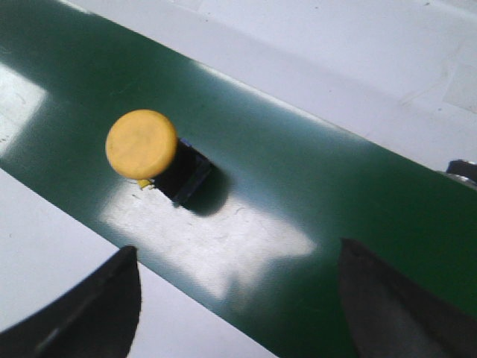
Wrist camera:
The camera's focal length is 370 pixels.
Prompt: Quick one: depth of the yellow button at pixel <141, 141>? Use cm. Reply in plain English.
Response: The yellow button at pixel <141, 141> has a depth from the camera of 18.2cm.

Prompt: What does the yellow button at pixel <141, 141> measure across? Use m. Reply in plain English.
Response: The physical width of the yellow button at pixel <141, 141> comes out to 0.036m.

